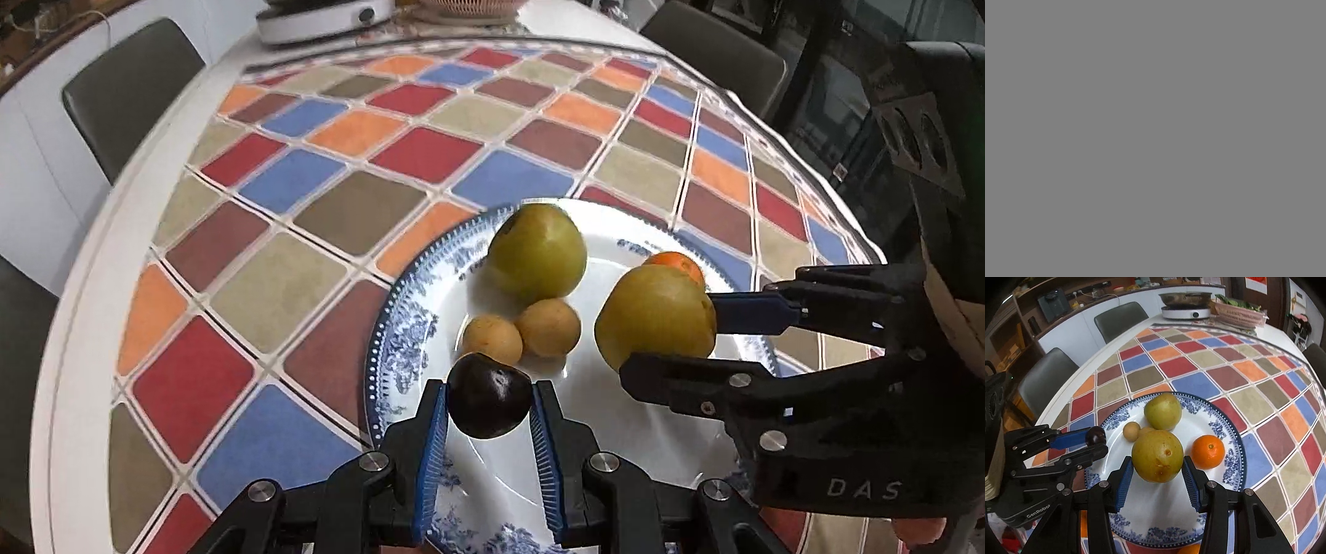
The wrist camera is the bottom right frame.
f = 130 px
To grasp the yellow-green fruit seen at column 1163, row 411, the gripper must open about 48 millimeters.
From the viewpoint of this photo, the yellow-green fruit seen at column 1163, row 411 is 155 millimeters away.
